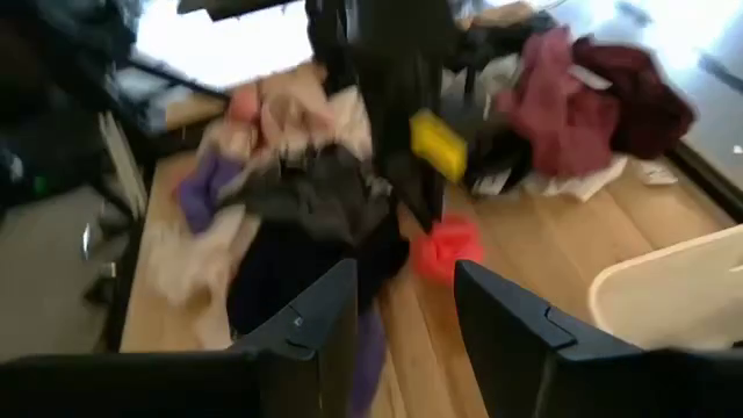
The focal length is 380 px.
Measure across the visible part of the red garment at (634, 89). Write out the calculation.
Real size ≈ 15.2 cm
Opposite edges: (616, 46), (662, 152)
Size in the image = √((662 − 616)² + (152 − 46)²) = 116 px
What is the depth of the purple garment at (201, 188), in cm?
51.0
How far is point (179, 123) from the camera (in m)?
0.682
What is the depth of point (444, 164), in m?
0.281
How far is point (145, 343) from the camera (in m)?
0.445
